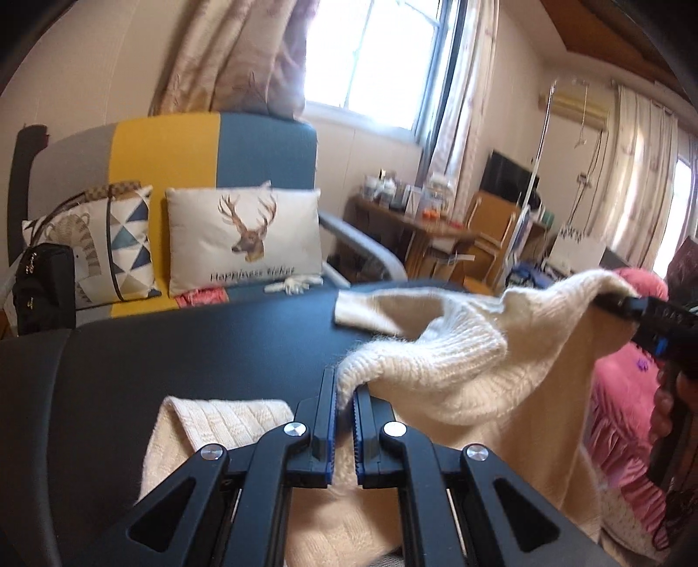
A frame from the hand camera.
Q1. Tell me if the cream knitted sweater at 458,362 is beyond 20cm from the camera.
A1. No.

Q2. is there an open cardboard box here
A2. No.

Q3. Are the camera and the dark bench at 196,340 more than 50cm apart?
A3. No.

